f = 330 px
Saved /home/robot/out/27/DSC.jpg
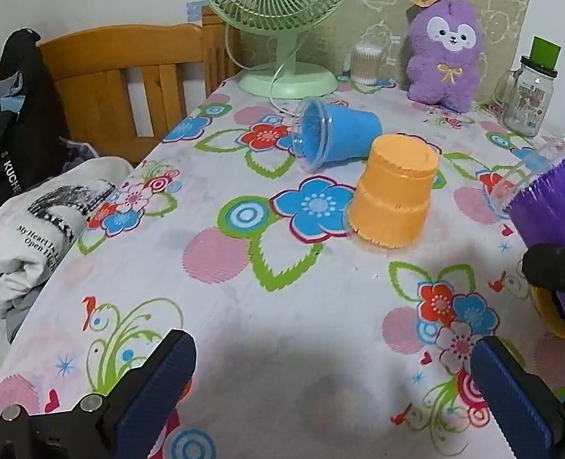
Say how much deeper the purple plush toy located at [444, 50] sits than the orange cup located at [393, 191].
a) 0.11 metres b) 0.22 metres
b)
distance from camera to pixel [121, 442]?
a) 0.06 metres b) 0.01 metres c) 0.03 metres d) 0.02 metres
a)
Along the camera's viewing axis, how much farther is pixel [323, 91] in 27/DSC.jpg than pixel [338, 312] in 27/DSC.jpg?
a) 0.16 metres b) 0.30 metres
b)
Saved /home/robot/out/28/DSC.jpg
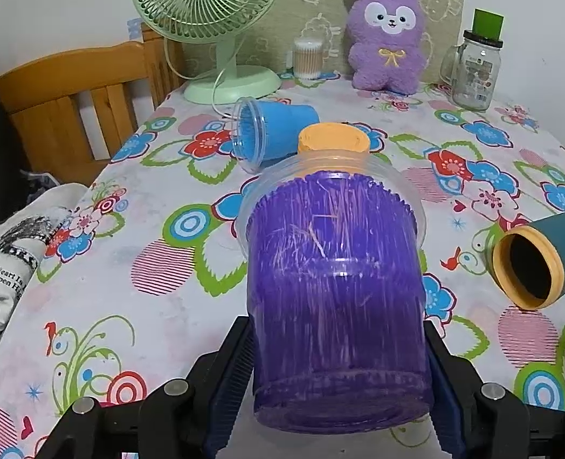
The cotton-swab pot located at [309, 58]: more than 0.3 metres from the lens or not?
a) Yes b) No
a)
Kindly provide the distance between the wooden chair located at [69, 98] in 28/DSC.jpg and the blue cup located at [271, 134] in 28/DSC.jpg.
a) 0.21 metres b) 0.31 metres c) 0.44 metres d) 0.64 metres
d)
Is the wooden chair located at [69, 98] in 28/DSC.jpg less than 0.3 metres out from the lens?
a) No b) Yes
a)
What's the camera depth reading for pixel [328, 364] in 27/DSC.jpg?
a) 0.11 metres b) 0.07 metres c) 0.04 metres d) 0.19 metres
d)
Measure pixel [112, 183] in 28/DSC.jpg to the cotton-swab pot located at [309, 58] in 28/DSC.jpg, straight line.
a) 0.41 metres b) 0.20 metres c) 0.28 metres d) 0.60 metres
a)
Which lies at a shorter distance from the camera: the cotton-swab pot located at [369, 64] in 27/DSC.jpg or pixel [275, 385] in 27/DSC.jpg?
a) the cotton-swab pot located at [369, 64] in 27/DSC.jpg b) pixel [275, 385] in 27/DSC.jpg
b)
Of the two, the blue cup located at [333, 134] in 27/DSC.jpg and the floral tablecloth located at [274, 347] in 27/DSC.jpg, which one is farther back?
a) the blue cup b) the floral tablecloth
a)
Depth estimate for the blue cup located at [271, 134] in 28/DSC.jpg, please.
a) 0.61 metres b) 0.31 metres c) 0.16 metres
b)
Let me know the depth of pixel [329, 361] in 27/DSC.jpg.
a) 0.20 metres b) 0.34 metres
a)
